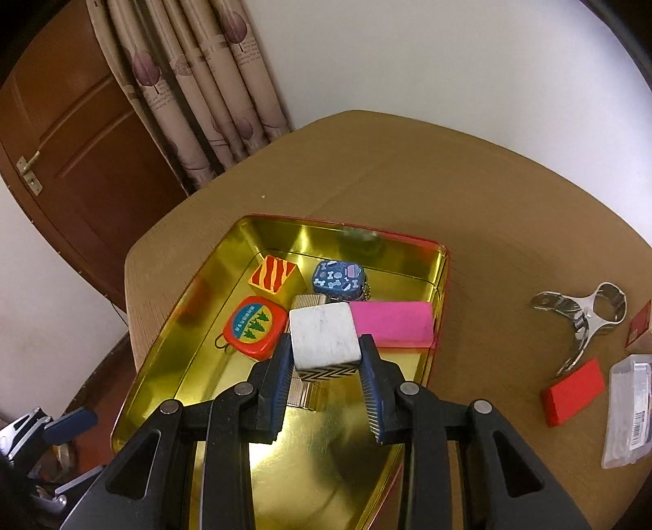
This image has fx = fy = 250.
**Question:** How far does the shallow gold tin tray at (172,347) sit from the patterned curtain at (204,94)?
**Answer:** 29.4 inches

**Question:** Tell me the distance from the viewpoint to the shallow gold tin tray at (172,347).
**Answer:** 7.0 inches

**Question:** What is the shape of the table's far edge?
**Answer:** The far edge of the table is curved.

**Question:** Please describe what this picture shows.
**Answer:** A robotic gripper is positioned over a shiny tray containing several small colourful objects on a brown-covered table, with a door and a curtain in the background.

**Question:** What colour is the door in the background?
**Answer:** Reddish brown

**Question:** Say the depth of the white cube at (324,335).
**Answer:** 4.3 inches

